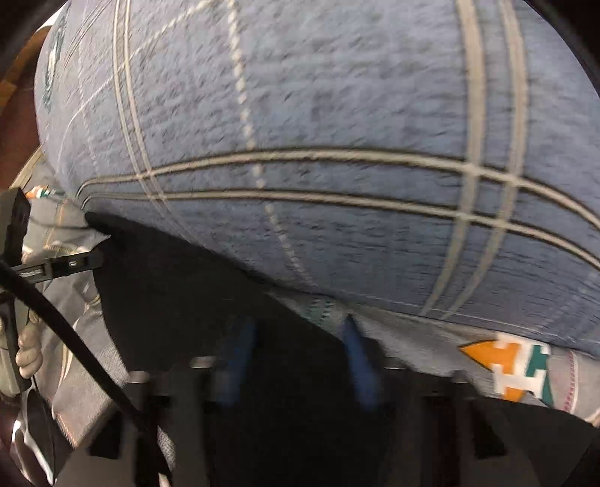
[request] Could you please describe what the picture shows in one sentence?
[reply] The picture shows a black cloth lying beside a rounded, padded blue item on a grey patterned sheet, with the blurred jaws of a gripper in the foreground.
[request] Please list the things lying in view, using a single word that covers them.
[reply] Fabrics
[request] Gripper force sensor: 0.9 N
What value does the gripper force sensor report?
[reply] The gripper force sensor reports 0.9 N.
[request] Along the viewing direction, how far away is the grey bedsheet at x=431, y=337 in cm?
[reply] roughly 12.0cm
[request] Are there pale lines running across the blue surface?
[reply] Yes, there are.
